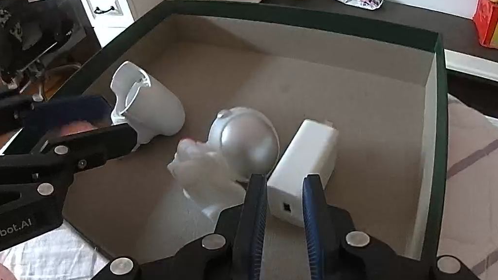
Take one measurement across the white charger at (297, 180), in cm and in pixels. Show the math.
Real size ≈ 6.2 cm
Edge pixels: (276, 218), (329, 124)
Size in the image = sqrt((329 - 276)^2 + (218 - 124)^2) = 108 px
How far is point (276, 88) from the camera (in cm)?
25.8
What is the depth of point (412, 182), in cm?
18.1
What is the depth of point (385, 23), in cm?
22.6
